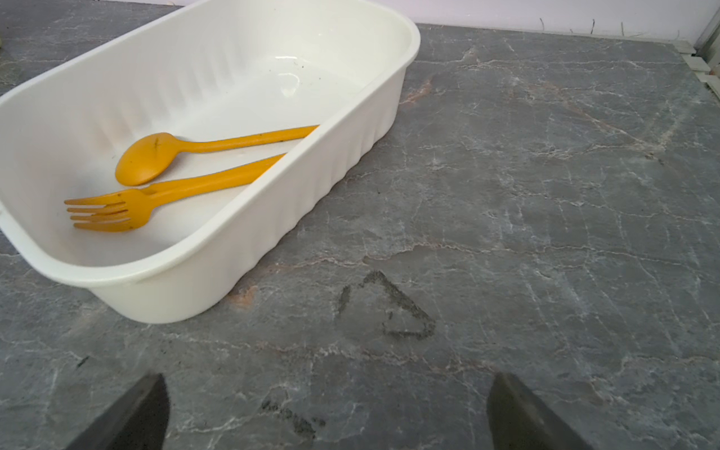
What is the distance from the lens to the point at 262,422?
168 millimetres

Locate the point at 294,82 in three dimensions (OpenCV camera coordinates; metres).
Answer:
(-0.055, -0.112, 0.305)

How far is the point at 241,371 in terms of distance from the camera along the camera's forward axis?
7.05 inches

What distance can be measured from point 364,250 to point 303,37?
0.591 feet

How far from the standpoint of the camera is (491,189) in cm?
24.9

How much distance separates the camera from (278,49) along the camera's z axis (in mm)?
307

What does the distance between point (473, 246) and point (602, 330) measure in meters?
0.068

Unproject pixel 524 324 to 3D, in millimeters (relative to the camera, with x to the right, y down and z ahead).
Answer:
(79, 44, 200)

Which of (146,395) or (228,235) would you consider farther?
(228,235)

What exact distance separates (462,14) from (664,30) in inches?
7.84

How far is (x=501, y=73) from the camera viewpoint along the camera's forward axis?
32.7 cm

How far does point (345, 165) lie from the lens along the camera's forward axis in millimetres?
232

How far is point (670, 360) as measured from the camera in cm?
19.5

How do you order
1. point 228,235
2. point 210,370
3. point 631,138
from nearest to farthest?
1. point 228,235
2. point 210,370
3. point 631,138

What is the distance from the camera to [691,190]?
10.10 inches

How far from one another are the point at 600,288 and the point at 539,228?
0.132 ft

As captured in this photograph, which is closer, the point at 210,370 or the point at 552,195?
the point at 210,370
